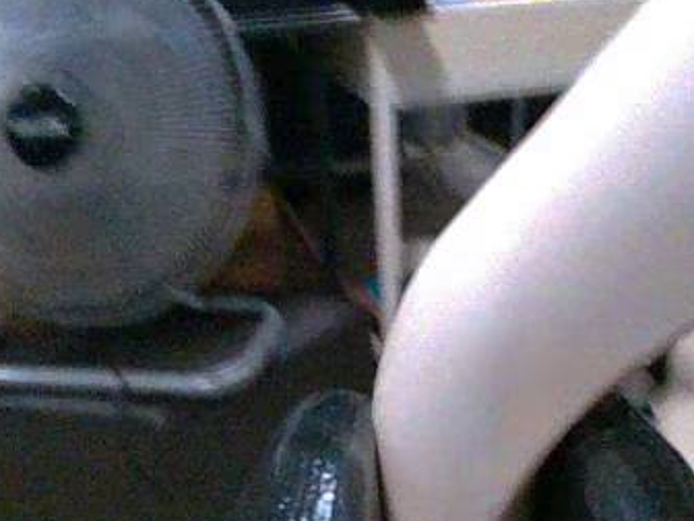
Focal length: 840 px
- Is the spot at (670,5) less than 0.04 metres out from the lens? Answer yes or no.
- no
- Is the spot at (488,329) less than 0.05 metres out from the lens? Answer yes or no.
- no
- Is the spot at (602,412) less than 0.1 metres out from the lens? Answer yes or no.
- yes
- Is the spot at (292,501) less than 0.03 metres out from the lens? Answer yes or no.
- no
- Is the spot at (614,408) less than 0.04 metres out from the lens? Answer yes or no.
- no
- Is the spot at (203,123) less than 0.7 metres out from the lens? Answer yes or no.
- no
